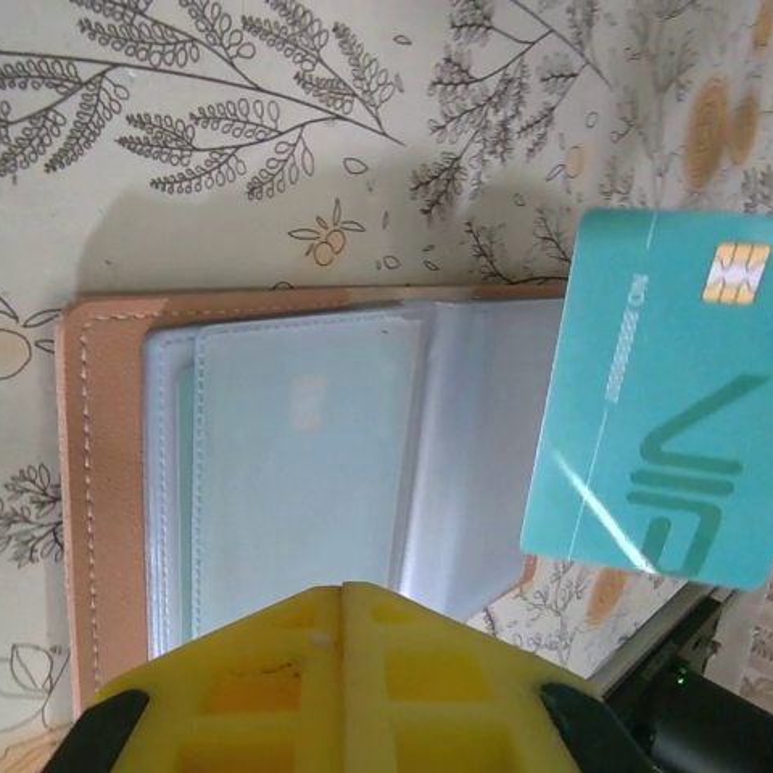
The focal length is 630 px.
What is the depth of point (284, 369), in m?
0.115
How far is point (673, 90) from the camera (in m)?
0.211
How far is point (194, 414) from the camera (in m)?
0.105
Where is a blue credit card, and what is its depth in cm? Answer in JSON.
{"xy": [675, 466], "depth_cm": 12.7}
